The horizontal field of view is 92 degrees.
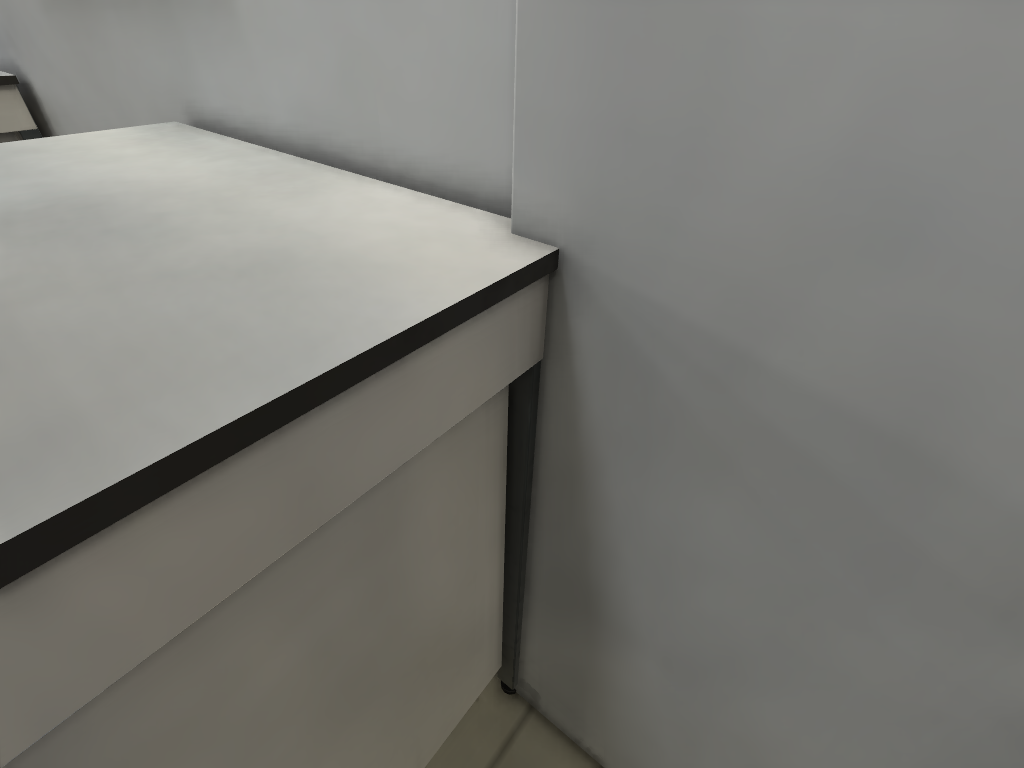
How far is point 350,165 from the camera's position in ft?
1.980

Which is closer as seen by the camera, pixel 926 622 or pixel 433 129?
pixel 926 622

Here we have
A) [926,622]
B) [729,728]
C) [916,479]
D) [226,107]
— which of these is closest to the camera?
[916,479]

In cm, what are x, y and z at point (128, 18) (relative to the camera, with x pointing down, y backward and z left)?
(-56.4, -76.5, 59.2)

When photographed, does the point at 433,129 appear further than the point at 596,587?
No

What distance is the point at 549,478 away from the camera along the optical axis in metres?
0.569

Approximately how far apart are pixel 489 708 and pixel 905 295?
3.190ft

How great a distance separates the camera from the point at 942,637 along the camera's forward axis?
36.3 cm

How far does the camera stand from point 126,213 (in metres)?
0.451

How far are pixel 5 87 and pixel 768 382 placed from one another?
5.747 ft

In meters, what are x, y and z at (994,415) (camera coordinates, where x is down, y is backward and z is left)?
(0.018, -0.281, -0.273)

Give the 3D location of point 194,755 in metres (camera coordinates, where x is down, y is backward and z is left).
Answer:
(0.262, -0.350, 0.224)

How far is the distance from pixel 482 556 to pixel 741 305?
1.433 feet

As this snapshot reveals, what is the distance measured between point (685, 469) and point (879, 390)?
0.165 m

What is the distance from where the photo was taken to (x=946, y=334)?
10.91 inches

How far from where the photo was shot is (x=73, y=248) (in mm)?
386

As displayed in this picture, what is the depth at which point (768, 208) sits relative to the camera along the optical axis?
0.302 m

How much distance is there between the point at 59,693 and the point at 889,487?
18.91 inches

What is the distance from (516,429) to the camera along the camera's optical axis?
54.0cm

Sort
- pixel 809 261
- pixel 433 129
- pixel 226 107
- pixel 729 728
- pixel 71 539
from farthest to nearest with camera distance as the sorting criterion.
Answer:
1. pixel 226 107
2. pixel 729 728
3. pixel 433 129
4. pixel 809 261
5. pixel 71 539

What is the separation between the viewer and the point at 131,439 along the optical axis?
0.222 m

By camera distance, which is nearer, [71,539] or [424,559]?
[71,539]

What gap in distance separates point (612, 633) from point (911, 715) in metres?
0.309
